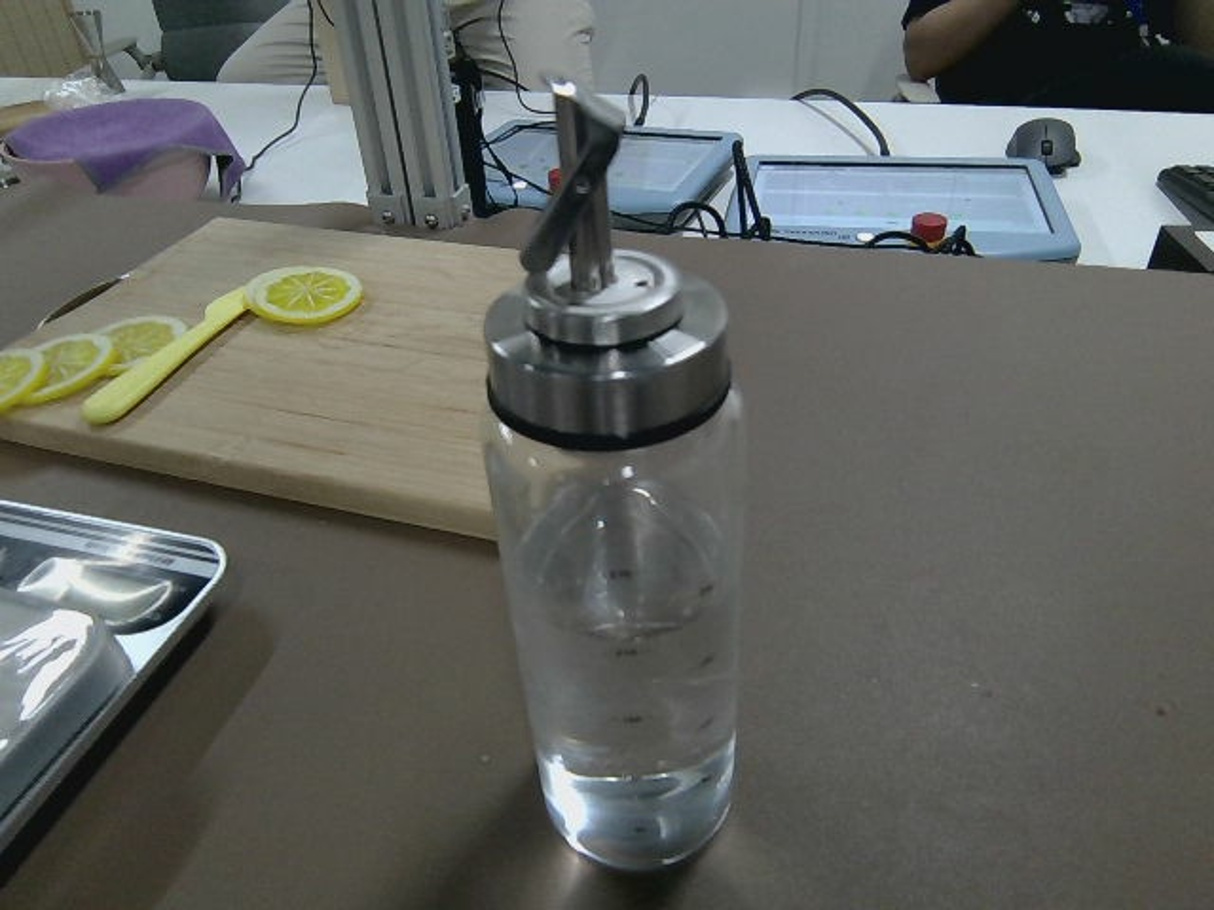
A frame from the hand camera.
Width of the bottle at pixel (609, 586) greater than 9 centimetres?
no
